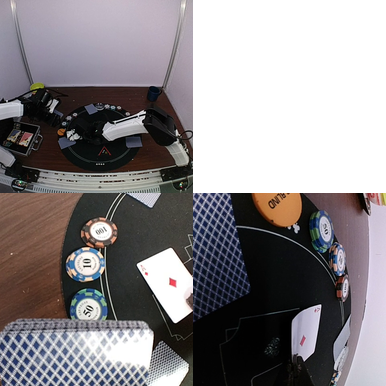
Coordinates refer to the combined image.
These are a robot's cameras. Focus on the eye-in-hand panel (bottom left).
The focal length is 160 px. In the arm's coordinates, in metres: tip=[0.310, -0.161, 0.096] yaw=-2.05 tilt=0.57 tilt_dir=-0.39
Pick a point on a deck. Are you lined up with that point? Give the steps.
Deck: pixel (72, 366)
Where the gripper would land: (78, 382)
Offset right in the image ≈ 0.001 m
Offset up in the image ≈ 0.023 m
Image right, in the arm's axes = (cos(yaw), sin(yaw)) = (cos(-2.05), sin(-2.05)) = (-0.461, -0.887)
Image up, in the arm's axes = (-sin(yaw), cos(yaw)) = (0.887, -0.461)
Move = offset right × image right + offset up × image up = 0.001 × (-0.461, -0.887) + 0.023 × (0.887, -0.461) = (0.020, -0.011) m
Goal = tip + move = (0.310, -0.161) + (0.020, -0.011) = (0.330, -0.172) m
Length of the move = √(0.020² + (-0.011)²) = 0.023 m
Lined up (within 0.02 m)? 0.023 ≥ 0.02, so no
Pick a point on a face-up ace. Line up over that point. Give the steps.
Face-up ace: pixel (170, 283)
Where the gripper would land: (78, 382)
Offset right in the image ≈ 0.111 m
Offset up in the image ≈ 0.085 m
Image right, in the arm's axes = (cos(yaw), sin(yaw)) = (cos(-2.05), sin(-2.05)) = (-0.461, -0.887)
Image up, in the arm's axes = (-sin(yaw), cos(yaw)) = (0.887, -0.461)
Move = offset right × image right + offset up × image up = 0.111 × (-0.461, -0.887) + 0.085 × (0.887, -0.461) = (0.024, -0.138) m
Goal = tip + move = (0.310, -0.161) + (0.024, -0.138) = (0.334, -0.299) m
Length of the move = √(0.024² + (-0.138)²) = 0.140 m
Already lined up (within 0.02 m)? 0.140 ≥ 0.02, so no
